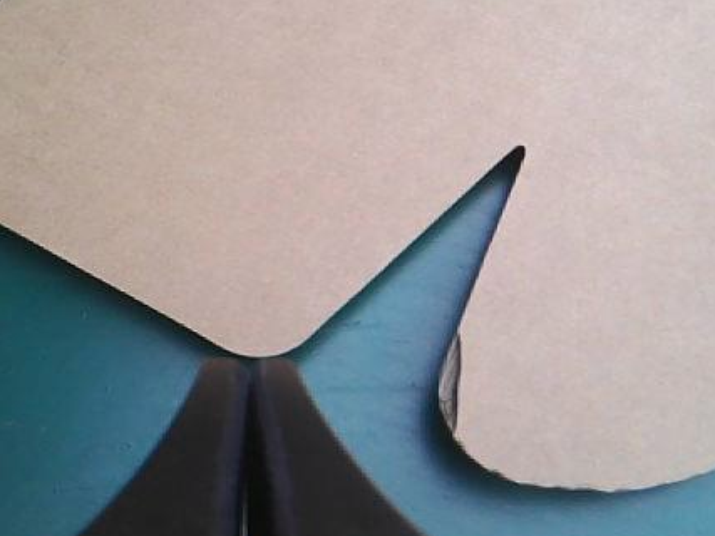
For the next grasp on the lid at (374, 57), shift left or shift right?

Right.

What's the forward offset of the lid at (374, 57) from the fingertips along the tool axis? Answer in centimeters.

Approximately 16.1 cm.

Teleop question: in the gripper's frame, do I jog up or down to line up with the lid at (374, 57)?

Up.

